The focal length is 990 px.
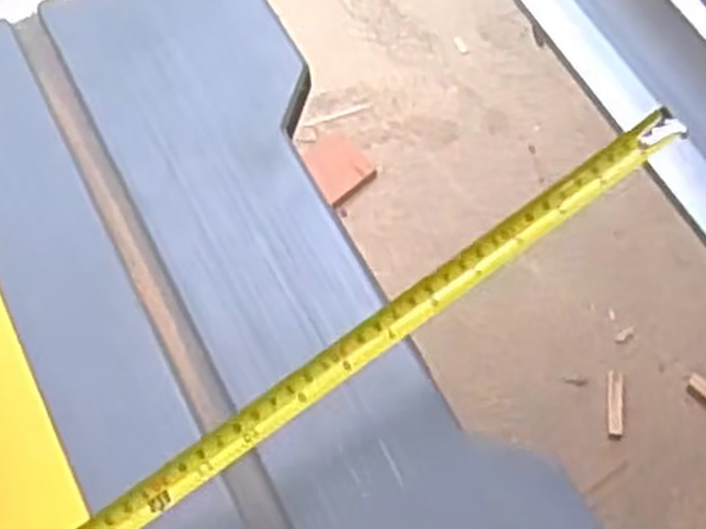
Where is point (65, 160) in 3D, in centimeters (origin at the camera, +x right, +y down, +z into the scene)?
(-17.4, -6.3, 59.6)

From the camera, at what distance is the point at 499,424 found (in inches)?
52.81

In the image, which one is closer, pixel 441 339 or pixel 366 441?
pixel 366 441

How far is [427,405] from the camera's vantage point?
530 millimetres

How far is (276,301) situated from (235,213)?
0.198 ft

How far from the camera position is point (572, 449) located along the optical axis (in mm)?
1349

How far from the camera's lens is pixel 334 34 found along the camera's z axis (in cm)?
158.5

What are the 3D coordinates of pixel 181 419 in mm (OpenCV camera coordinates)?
(-93, 83, 542)

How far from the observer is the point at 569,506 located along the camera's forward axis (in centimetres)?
50.3

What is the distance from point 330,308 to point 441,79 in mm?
1031

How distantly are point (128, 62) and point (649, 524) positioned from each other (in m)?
1.004

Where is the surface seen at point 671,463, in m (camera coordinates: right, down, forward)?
(0.424, 0.264, 1.332)

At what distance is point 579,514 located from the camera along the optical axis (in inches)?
19.73

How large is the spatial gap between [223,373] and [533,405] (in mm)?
881

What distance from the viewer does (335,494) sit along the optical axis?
52.2 centimetres

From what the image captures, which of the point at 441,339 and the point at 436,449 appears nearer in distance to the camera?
the point at 436,449

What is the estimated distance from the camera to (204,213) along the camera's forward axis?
580mm

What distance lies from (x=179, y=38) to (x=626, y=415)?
3.089 ft

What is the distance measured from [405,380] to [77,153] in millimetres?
242

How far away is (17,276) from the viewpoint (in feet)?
1.856
